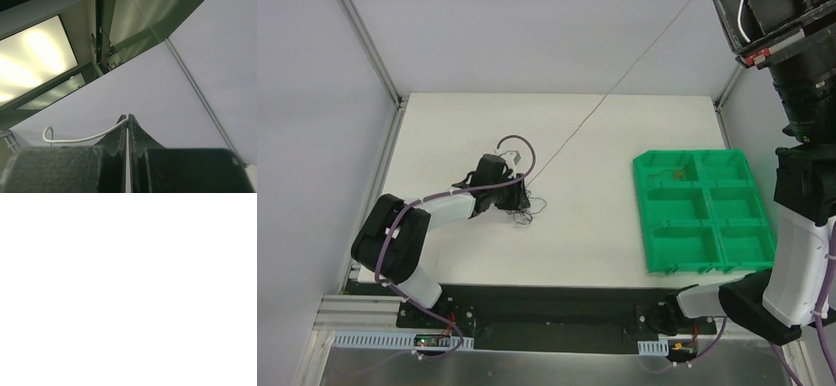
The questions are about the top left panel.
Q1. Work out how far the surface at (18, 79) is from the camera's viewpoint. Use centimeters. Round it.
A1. 281

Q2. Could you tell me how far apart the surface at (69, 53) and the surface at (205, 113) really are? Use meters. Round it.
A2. 2.58

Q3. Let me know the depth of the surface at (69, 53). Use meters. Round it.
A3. 2.82

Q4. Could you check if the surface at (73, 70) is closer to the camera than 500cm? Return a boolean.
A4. true

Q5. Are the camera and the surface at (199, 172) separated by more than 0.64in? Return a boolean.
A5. true

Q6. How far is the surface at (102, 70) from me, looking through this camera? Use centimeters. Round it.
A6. 366

